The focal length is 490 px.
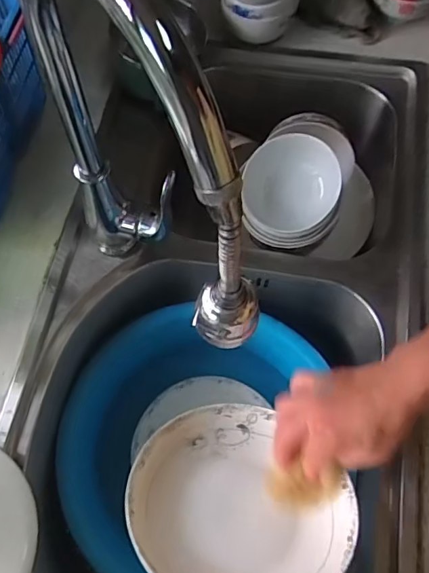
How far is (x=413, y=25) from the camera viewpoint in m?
0.710

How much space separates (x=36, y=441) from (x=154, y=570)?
0.196 meters

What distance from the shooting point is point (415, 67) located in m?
0.687

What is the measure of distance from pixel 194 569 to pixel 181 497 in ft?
0.214

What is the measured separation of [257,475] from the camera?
0.477 metres

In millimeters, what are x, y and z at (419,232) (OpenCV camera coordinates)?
(244, -63, 604)

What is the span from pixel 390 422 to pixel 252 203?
0.296 m

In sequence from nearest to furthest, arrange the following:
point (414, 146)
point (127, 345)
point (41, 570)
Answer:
point (41, 570)
point (127, 345)
point (414, 146)

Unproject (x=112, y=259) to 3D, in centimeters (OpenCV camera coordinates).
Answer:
(-12.7, -3.1, 58.4)

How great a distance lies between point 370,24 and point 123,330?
548 millimetres

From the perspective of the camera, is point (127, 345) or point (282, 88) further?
point (282, 88)

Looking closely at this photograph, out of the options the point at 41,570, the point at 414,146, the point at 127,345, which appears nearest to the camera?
the point at 41,570

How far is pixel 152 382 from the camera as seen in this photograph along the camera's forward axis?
618 millimetres

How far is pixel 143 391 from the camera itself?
0.611 metres

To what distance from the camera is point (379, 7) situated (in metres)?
0.692

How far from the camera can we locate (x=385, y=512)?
20.35 inches

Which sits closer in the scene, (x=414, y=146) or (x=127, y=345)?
(x=127, y=345)

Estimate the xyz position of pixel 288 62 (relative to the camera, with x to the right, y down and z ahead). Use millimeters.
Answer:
(101, -316, 706)

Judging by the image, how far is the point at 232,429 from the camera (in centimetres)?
51.1

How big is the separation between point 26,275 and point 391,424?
0.421 metres

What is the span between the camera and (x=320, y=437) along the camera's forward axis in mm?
425

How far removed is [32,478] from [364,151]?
60.6 cm
